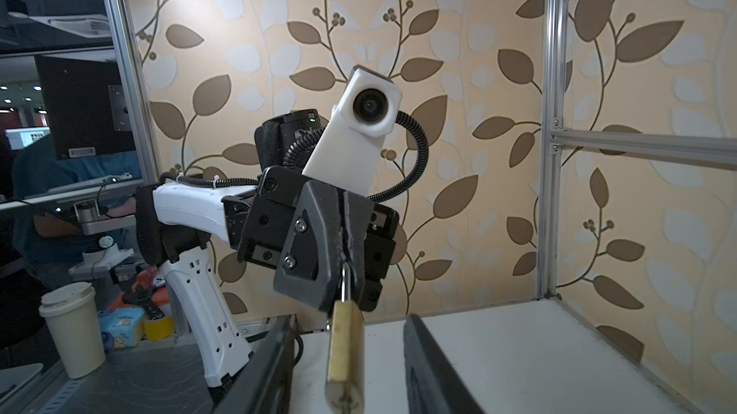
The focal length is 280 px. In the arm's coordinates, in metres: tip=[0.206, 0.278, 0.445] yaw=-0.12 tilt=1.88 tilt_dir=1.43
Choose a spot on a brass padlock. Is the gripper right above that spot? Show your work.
Brass padlock: at (346, 353)
Going straight down, the gripper lands at: (346, 329)
Gap right in the image ≈ 0.000 m
Gap up in the image ≈ -0.011 m
Image right, in the arm's axes = (cos(yaw), sin(yaw)) = (cos(-0.12), sin(-0.12)) = (0.993, -0.120)
Image up, in the arm's axes = (-sin(yaw), cos(yaw)) = (0.120, 0.993)
Move = gap right × image right + gap up × image up = 0.000 × (0.993, -0.120) + (-0.011) × (0.120, 0.993) = (-0.001, -0.011) m
Goal = tip + move = (0.206, 0.278) + (-0.001, -0.011) = (0.205, 0.267) m
Distance to move = √((-0.001)² + (-0.011)²) = 0.011 m
Lined up (within 0.02 m)? 0.011 < 0.02, so yes
